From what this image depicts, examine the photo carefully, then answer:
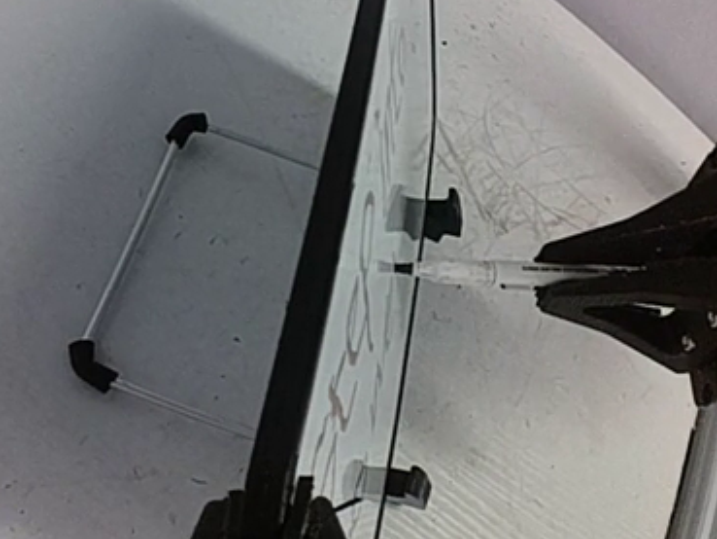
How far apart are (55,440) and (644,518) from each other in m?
0.337

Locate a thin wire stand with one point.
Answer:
(135, 294)

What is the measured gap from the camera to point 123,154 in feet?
1.087

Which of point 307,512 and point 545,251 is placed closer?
point 307,512

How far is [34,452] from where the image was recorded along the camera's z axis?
0.810 ft

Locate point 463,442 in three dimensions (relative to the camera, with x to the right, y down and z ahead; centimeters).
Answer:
(5.6, 9.2, 34.2)

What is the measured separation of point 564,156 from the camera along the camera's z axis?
0.501 m

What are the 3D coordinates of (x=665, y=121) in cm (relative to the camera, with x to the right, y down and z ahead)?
(31.4, -13.9, 61.3)

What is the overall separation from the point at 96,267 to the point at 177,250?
0.141ft

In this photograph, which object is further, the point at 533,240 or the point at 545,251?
the point at 533,240

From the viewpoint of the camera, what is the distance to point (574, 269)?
226 mm

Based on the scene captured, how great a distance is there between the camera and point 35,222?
292 mm

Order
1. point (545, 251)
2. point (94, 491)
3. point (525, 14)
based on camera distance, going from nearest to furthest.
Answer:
point (545, 251) → point (94, 491) → point (525, 14)

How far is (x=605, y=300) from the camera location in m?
0.218

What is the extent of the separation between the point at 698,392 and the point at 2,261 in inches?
12.00

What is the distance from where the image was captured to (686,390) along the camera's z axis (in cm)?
44.3

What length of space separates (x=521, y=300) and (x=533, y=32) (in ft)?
0.971

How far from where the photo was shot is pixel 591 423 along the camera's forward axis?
1.274ft
